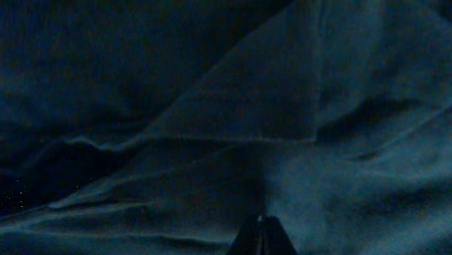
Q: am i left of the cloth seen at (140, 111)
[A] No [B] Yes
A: [A] No
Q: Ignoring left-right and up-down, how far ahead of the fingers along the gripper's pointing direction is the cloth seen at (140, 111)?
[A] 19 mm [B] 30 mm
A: [A] 19 mm
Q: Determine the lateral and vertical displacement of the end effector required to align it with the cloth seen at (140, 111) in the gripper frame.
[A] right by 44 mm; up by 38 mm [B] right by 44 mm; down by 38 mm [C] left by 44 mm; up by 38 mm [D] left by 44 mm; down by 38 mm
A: [C] left by 44 mm; up by 38 mm
